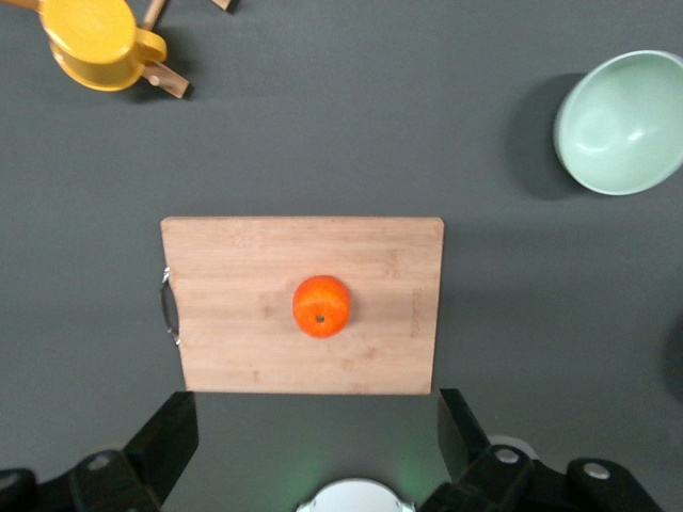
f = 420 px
1. How far is the orange from the end of the gripper fingers? (in inches)
11.4
